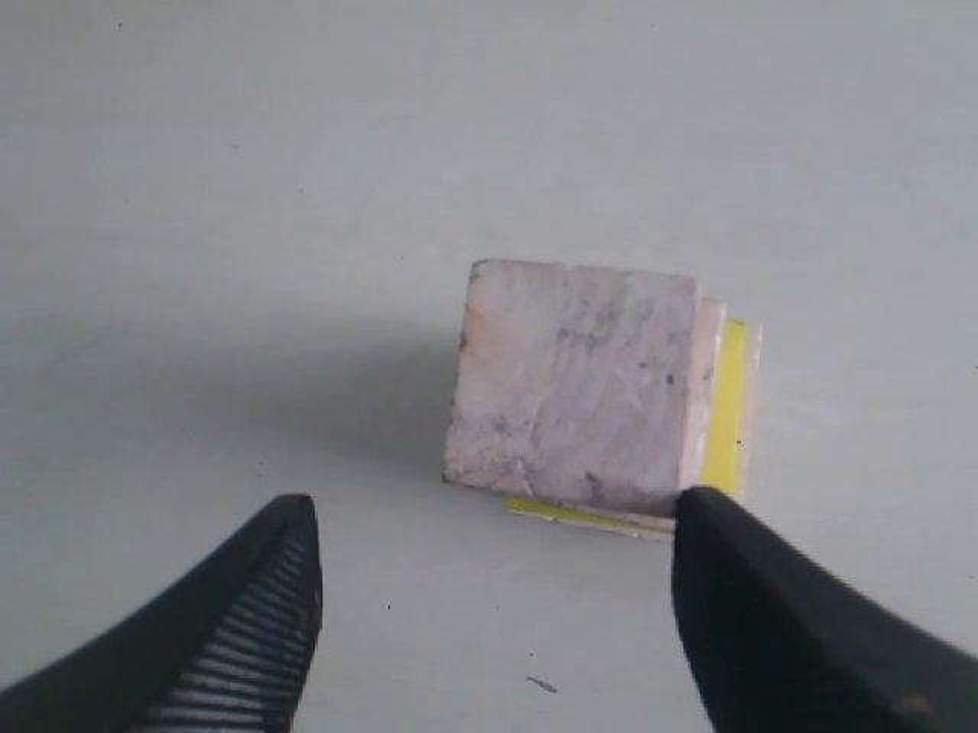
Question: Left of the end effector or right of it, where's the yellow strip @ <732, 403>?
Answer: right

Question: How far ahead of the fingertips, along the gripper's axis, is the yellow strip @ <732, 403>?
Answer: 0.084 m

